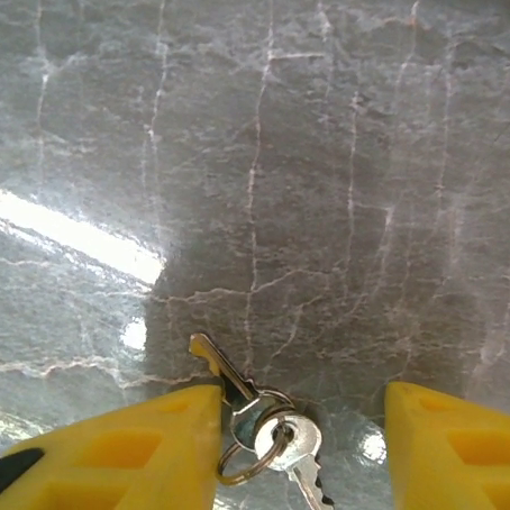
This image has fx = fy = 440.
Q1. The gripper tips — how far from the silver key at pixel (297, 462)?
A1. 1.4 cm

